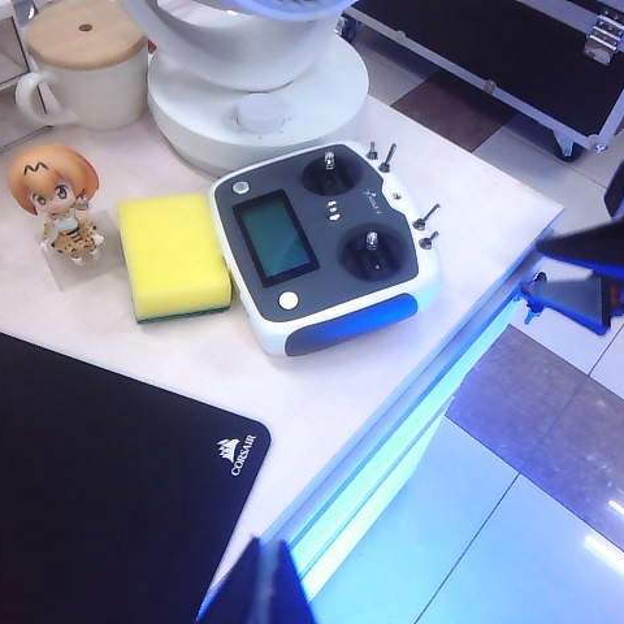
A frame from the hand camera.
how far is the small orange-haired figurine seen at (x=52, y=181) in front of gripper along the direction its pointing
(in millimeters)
333 millimeters ahead.
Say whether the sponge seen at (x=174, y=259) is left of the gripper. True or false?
true
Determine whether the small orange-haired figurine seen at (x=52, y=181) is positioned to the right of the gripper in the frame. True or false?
false
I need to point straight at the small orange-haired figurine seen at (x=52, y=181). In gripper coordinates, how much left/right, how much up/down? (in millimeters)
You'd move 181 millimeters to the left and 38 millimeters down.
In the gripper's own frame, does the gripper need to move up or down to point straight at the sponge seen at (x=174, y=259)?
In gripper coordinates, pointing straight at the sponge seen at (x=174, y=259) requires the gripper to move down.
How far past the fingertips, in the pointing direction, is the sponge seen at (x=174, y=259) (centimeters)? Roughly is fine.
Close to 34 centimeters.
